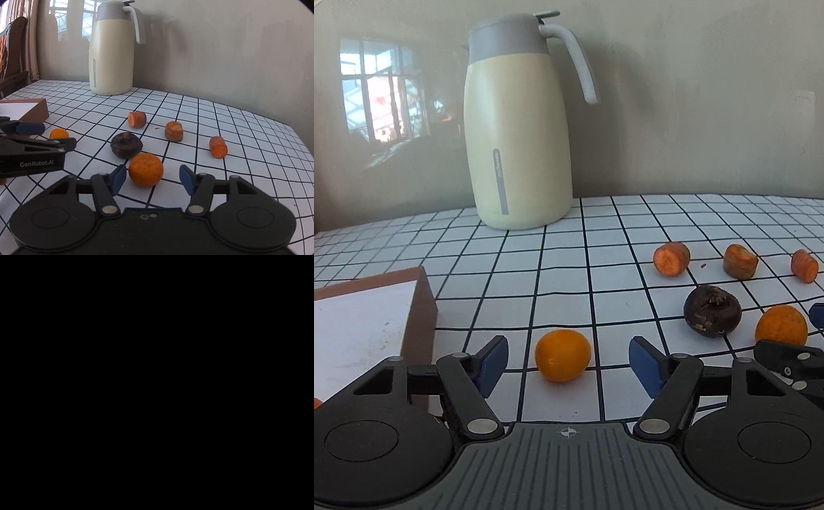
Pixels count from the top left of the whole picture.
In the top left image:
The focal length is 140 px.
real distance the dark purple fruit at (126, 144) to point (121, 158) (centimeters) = 2.4
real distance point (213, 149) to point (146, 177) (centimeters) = 12.0
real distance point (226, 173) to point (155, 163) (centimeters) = 11.2
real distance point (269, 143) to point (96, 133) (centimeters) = 37.2
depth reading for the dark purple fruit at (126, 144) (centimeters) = 19.3
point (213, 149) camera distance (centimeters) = 21.3
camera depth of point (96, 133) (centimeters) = 24.4
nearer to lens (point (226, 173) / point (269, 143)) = point (226, 173)
